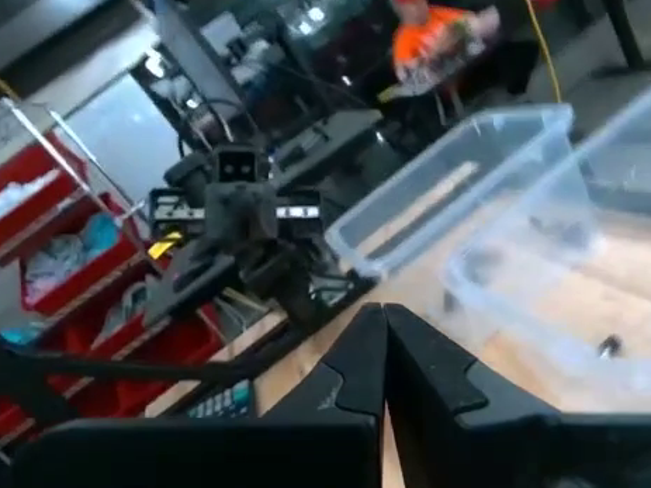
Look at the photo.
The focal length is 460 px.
Where along the depth axis is the point at 270,197, counting from the camera in millimetres? 488
how far the point at 270,197 from the point at 248,260
(in millimetres) 160
Quick one: the point at 561,63 nearer the lens than the point at 248,260? Yes or no? no
Find how much deeper the point at 571,97 is than the point at 48,311 in this image. (in millimetres) 983
